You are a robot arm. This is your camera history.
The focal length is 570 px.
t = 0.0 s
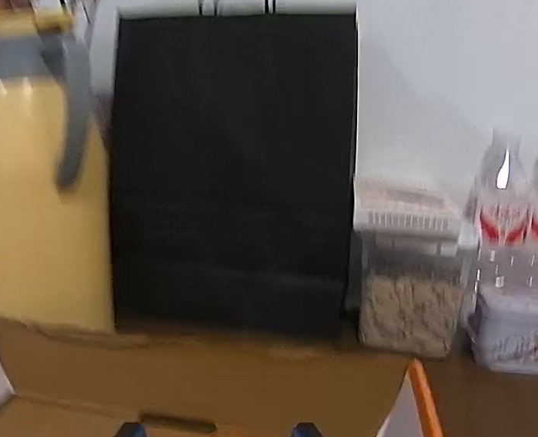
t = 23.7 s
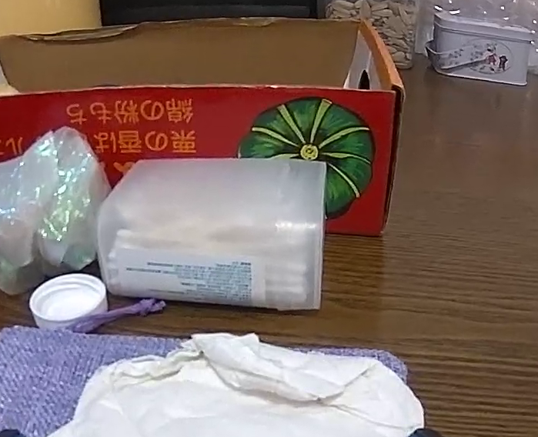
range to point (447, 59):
58 centimetres
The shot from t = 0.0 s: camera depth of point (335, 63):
52 centimetres
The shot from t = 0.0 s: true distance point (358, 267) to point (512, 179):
20 centimetres
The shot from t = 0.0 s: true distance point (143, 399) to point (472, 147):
45 centimetres
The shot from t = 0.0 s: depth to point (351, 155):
53 centimetres
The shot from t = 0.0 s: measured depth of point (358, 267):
57 centimetres
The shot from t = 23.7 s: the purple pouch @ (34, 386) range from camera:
17 centimetres
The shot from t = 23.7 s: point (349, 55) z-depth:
44 centimetres
